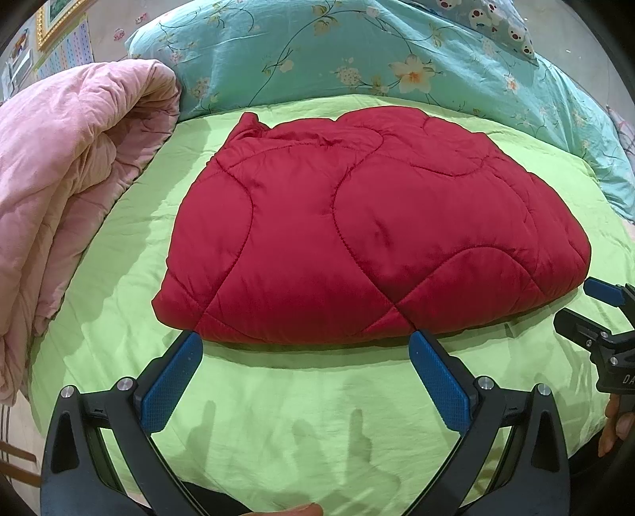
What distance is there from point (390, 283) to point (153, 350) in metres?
0.224

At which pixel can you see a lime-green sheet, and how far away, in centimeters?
(317, 428), 15.9 centimeters

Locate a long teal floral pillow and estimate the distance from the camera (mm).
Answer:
(357, 59), 390 mm

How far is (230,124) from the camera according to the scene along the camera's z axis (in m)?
0.462

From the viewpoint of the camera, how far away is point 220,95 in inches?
17.83

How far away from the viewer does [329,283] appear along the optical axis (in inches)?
6.23

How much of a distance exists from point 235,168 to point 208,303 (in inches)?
5.24

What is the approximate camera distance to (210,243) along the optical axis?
17.9 cm

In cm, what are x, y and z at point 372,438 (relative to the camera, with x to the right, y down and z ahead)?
(5.0, 13.4, 15.0)

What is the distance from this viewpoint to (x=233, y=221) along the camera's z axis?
184 millimetres

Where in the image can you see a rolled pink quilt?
[67,167]

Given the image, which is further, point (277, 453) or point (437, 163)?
point (437, 163)

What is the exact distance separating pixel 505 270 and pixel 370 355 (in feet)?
0.435

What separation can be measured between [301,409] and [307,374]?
0.030 meters

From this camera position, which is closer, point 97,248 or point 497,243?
point 497,243

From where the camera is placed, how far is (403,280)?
0.155 metres

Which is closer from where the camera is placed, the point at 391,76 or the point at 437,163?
the point at 437,163

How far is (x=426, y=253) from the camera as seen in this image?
0.155 metres

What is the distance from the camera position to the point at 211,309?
0.169 m

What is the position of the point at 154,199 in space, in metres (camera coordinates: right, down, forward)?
(-0.262, -0.110, 0.356)
